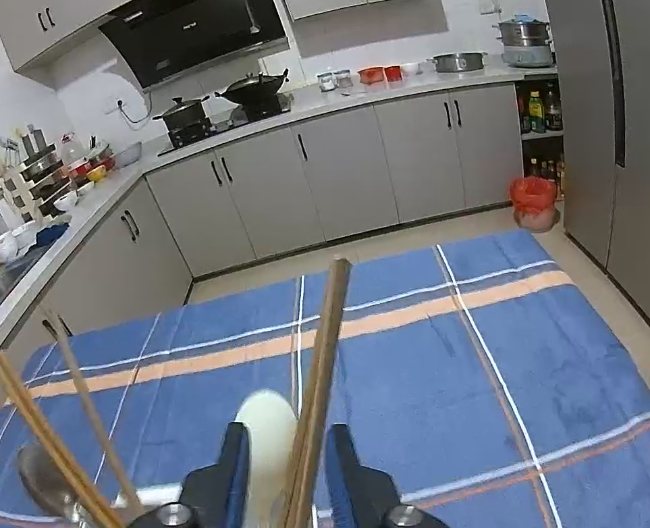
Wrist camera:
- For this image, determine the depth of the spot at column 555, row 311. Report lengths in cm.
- Around 39.1 centimeters.
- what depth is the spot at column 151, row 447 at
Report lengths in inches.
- Its depth is about 14.2 inches.
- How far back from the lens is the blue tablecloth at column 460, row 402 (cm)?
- Close to 33.0 centimeters.
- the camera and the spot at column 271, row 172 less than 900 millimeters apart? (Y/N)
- N
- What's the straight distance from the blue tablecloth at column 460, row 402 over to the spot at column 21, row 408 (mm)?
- 336 millimeters or so.
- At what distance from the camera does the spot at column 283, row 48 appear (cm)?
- The depth is 223.4 centimeters.
